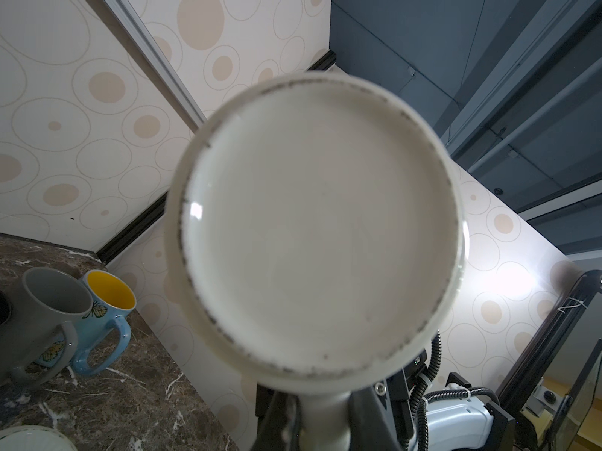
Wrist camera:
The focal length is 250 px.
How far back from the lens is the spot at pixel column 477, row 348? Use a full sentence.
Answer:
In camera coordinates, the spot at pixel column 477, row 348 has a depth of 64.1 cm.
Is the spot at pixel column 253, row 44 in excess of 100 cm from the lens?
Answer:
no
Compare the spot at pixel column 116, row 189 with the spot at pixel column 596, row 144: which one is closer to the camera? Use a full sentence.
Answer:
Between the spot at pixel column 116, row 189 and the spot at pixel column 596, row 144, the lens is nearest to the spot at pixel column 116, row 189.
